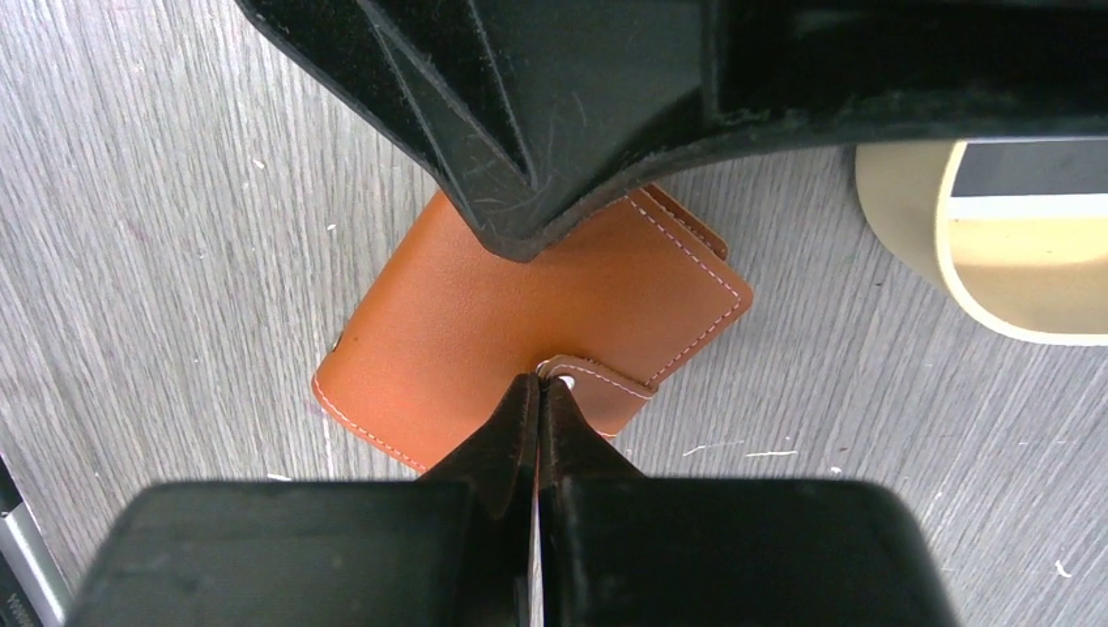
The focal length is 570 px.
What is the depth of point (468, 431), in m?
0.162
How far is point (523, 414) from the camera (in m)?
0.112
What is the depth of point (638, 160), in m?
0.069
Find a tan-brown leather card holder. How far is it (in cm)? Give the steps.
Location: (601, 314)
Edge pixels: (421, 217), (621, 427)
Size in the image = √((621 − 421)² + (427 − 217)²) = 290 px
Actual size ≈ 7.9 cm
Depth = focal length × actual size / size in the image = 570 × 7.9 / 290 = 15.5 cm
